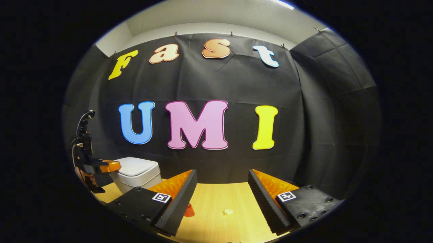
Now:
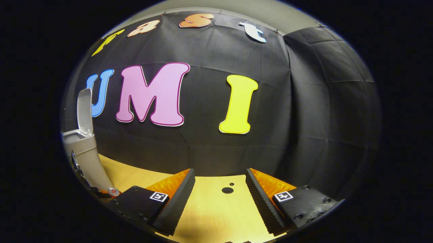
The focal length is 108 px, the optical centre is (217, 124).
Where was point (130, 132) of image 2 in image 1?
[182, 156]
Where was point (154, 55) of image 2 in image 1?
[194, 91]
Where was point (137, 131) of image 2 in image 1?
[189, 154]
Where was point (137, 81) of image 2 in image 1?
[185, 116]
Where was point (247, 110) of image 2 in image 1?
[271, 131]
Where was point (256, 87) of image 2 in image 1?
[276, 112]
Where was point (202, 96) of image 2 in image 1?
[239, 125]
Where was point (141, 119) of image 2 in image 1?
[193, 146]
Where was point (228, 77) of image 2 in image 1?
[256, 108]
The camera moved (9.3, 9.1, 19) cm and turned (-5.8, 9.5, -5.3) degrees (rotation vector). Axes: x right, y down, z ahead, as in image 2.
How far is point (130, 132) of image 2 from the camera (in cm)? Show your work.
Match in image 1: (182, 156)
Lens distortion: too large to triangulate
Estimated depth ≈ 40.2 cm
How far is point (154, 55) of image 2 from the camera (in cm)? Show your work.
Match in image 1: (194, 91)
Lens distortion: too large to triangulate
Estimated depth ≈ 35.2 cm
